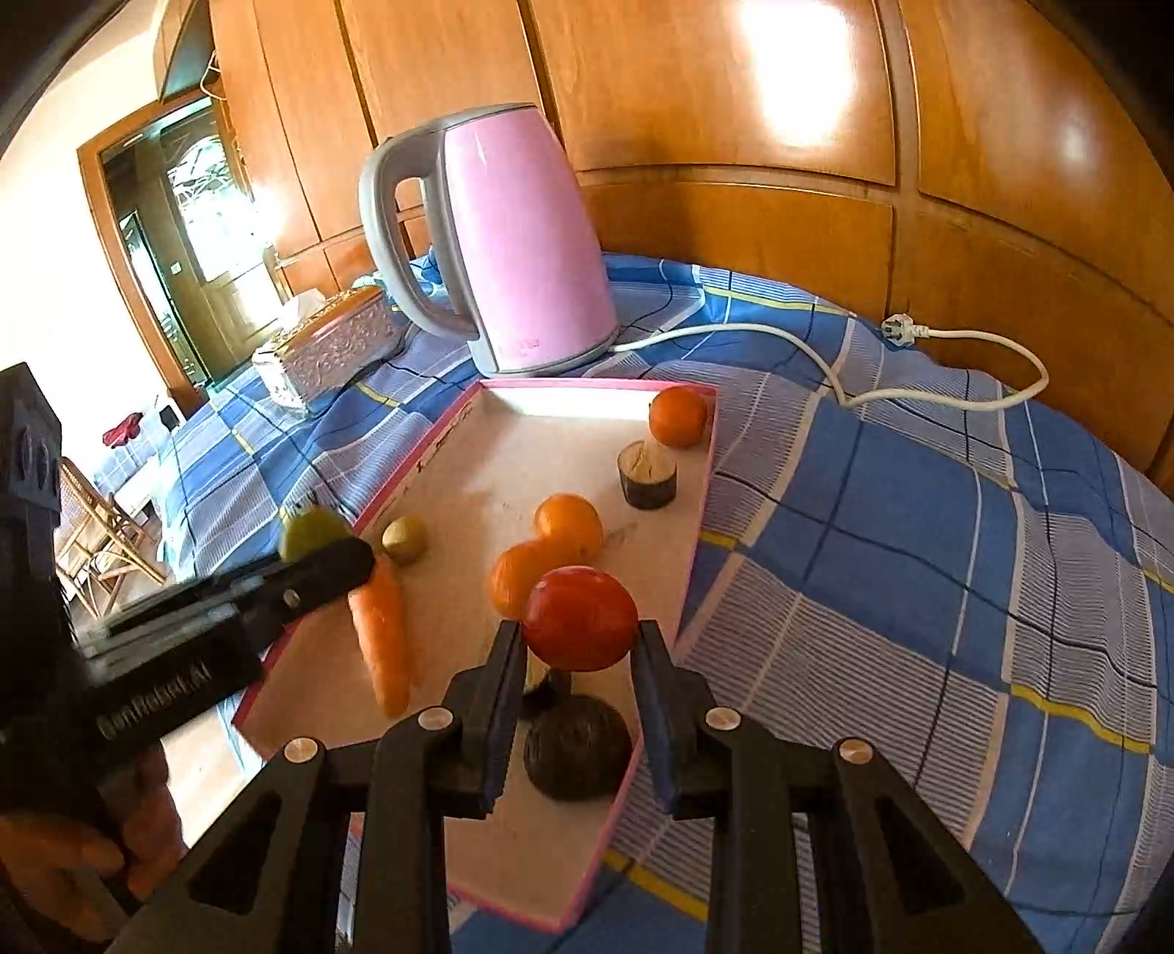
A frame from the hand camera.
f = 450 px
<question>Treating the picture as a map oriented with north at the top, which is further south: the pink kettle or the orange at column 679, row 412?</question>
<answer>the orange</answer>
<question>A gripper starting at the camera moves straight at a fixed speed. Which of the pink kettle or the red tomato at column 580, row 621 takes more time to reach?</question>
<answer>the pink kettle</answer>
